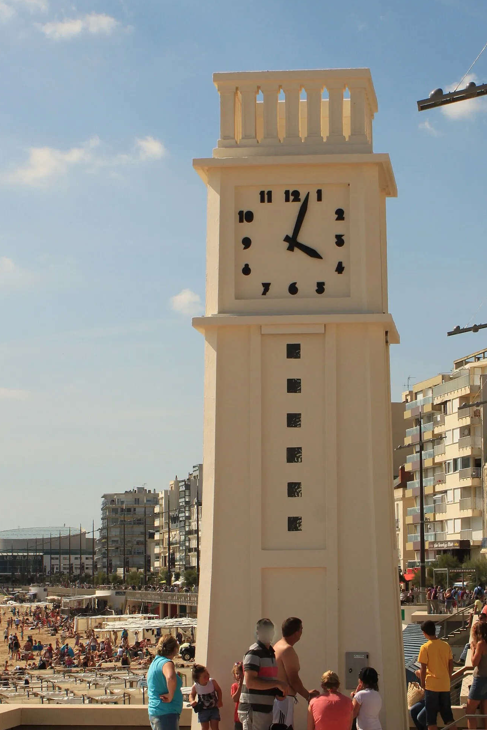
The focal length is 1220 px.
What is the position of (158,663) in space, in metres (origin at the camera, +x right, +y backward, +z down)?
(-0.84, -12.19, 2.94)

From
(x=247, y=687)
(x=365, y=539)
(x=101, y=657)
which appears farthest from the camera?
(x=101, y=657)

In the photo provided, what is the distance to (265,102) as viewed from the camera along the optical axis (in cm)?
1484

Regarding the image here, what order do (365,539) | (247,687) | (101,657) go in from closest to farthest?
(247,687) < (365,539) < (101,657)

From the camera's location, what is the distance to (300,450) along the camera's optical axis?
14.1 metres

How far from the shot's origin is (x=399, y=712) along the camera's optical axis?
13.8 meters

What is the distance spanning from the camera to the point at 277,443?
14.2 metres

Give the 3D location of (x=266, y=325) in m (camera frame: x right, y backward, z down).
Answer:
(0.27, -14.23, -0.46)

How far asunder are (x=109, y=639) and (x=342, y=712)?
222ft

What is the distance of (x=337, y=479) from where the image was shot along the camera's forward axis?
14.0 m

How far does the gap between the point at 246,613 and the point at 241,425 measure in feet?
6.96

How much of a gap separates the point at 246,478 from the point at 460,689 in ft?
26.1

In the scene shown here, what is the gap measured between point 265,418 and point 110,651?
2065 inches

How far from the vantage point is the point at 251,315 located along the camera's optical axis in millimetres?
14309

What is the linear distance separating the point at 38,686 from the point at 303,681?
3048 cm

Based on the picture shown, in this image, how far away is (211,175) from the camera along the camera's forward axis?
14647mm

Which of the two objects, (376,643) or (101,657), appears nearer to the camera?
(376,643)

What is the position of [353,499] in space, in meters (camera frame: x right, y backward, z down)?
(1.26, -13.96, 1.53)

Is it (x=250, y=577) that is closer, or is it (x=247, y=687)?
(x=247, y=687)

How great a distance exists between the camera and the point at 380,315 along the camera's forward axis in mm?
14037

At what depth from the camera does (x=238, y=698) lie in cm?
1294

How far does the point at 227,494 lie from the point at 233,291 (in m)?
2.39

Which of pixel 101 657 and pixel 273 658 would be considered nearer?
pixel 273 658
